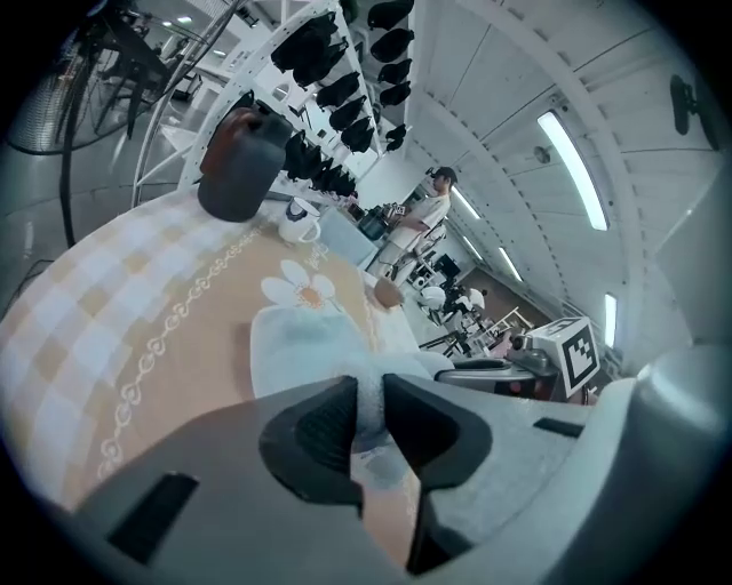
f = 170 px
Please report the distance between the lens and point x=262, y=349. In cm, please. 17
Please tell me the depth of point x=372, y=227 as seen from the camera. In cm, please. 168
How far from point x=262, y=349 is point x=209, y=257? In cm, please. 17
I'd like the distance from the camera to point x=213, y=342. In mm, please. 144
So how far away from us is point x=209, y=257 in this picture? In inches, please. 8
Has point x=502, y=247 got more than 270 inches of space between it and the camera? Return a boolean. false
